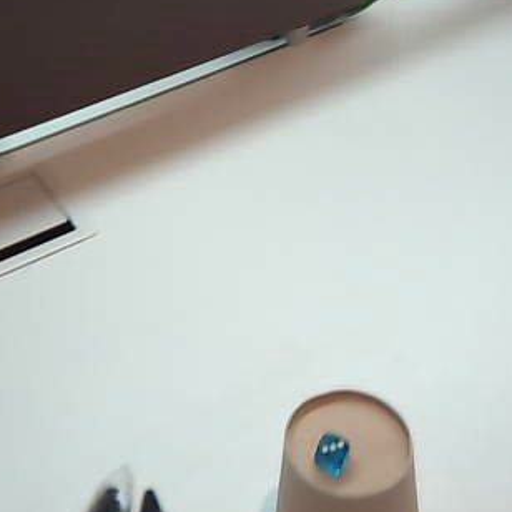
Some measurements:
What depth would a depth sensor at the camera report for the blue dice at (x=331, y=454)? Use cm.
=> 30.9
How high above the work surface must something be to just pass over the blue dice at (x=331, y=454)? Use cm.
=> 9.8
